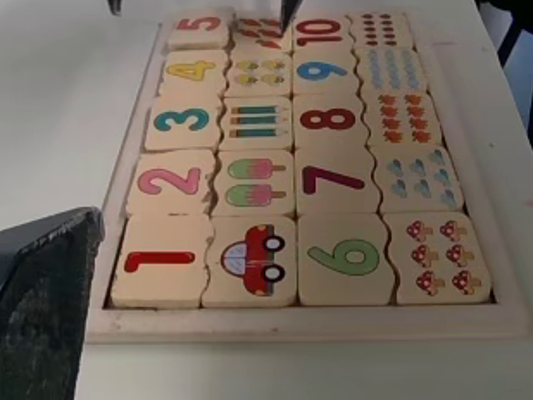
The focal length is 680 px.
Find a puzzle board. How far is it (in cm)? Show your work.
Position in the image: (295, 199)
Edge pixels: (114, 175), (478, 175)
Apparent size = 478 - 114 = 364 px
Actual size ≈ 13.4 cm
Depth = focal length × actual size / apparent size = 680 × 13.4 / 364 = 25.0 cm
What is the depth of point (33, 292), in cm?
7.5
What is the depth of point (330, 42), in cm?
32.3
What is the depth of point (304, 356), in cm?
19.2
